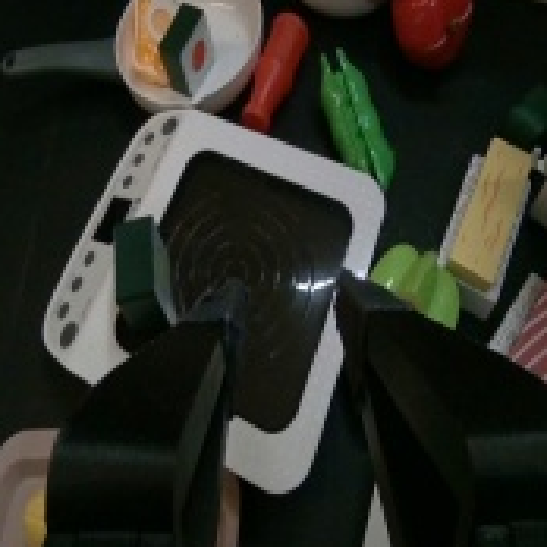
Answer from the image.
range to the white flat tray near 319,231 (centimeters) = 31.2
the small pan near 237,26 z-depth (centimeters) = 41.4
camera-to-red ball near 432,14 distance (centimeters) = 35.6
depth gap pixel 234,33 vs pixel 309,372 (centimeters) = 13.1
